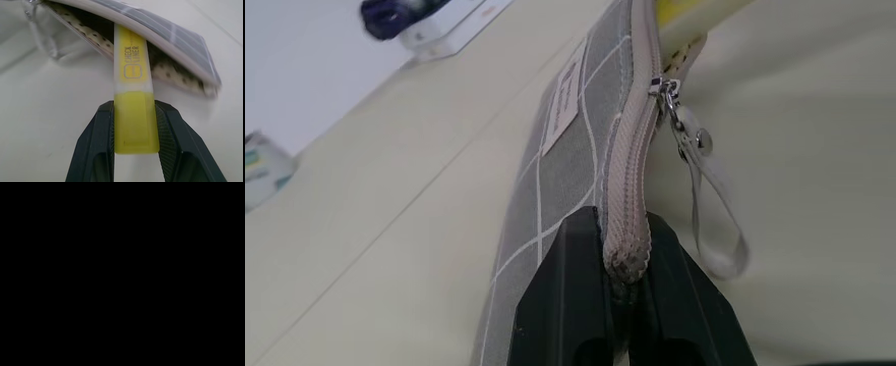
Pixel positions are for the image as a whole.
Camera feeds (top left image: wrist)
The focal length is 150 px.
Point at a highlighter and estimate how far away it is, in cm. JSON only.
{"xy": [133, 113], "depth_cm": 8.6}
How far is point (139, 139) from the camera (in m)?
0.079
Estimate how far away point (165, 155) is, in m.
0.070
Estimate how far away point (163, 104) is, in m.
0.086
